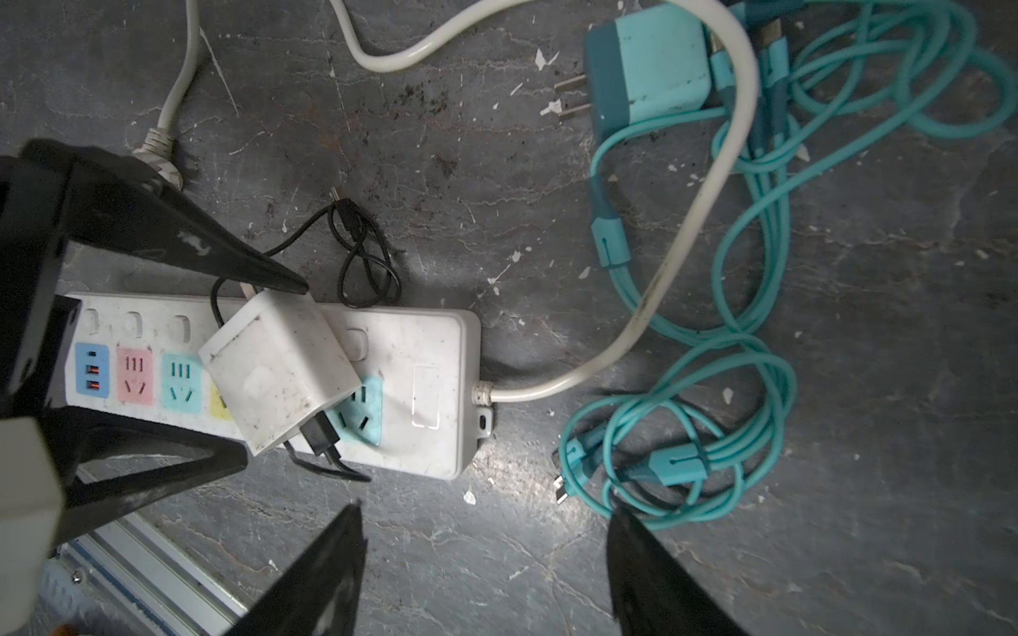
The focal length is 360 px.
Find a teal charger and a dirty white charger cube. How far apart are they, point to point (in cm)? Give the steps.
Teal charger: pixel (644, 82), depth ≈ 14.6 cm
Dirty white charger cube: pixel (279, 366), depth ≈ 15.8 cm
Offset in the image plane ≈ 19.2 cm
Depth offset = 15.8 - 14.6 = 1.2 cm
Straight-line distance = sqrt(offset in the image plane^2 + depth offset^2) = sqrt(19.2^2 + 1.2^2) = 19.2 cm
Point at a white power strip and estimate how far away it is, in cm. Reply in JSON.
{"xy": [435, 353], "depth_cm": 17.3}
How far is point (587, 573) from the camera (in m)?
0.187
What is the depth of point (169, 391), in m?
0.224
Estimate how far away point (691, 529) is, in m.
0.173
